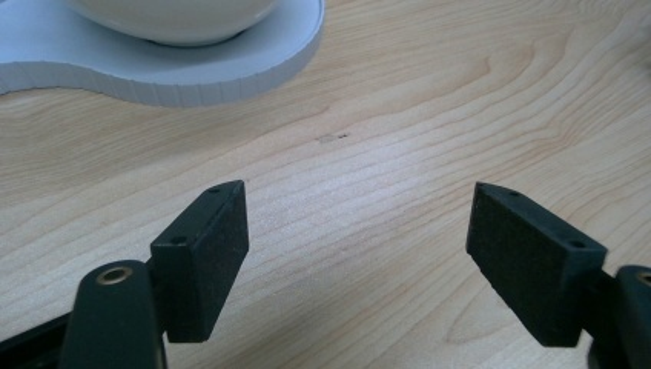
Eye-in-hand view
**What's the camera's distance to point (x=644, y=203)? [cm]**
19.0 cm

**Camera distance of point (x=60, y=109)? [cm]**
16.0 cm

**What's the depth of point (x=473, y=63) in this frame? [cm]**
23.3 cm

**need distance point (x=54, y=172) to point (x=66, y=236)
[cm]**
3.2 cm

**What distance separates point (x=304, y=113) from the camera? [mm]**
184 mm

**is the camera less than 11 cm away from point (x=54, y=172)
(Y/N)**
N

